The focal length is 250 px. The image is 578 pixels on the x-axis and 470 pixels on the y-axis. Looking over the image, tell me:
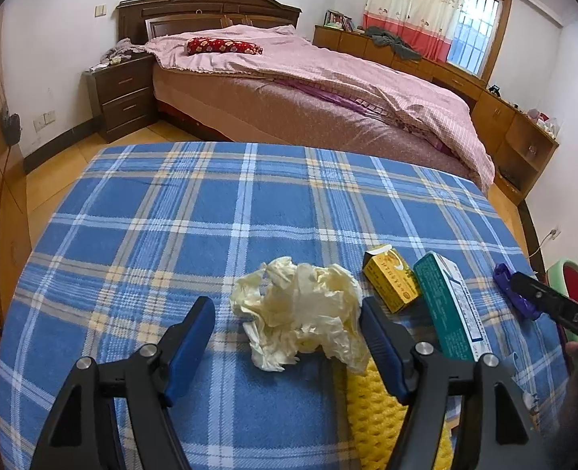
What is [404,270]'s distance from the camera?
0.16 m

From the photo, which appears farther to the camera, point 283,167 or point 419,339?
point 283,167

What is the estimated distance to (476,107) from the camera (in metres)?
1.91

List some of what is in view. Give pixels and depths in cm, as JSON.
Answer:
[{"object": "blue plaid table", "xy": [211, 220], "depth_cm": 18.4}, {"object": "dark nightstand", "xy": [119, 95], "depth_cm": 107.8}, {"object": "bed", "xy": [332, 90], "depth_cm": 77.0}]

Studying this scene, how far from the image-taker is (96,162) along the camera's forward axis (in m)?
0.22

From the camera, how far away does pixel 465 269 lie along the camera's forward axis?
18.8 cm

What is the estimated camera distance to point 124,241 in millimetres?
157

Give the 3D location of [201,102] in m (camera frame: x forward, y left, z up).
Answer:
(1.077, 0.446, 0.678)

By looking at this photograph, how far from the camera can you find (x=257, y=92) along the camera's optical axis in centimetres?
86.7

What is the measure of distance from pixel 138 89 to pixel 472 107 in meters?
3.23

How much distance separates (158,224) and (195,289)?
0.07 meters

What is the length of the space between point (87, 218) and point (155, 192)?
7.1 centimetres

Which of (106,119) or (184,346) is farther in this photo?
(106,119)

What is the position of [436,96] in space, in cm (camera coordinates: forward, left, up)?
(114.2, -90.6, 85.7)

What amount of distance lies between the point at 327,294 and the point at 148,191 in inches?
7.18

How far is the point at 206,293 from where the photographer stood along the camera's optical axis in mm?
144

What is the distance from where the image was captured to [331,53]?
1.66m

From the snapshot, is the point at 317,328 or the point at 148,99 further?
the point at 148,99
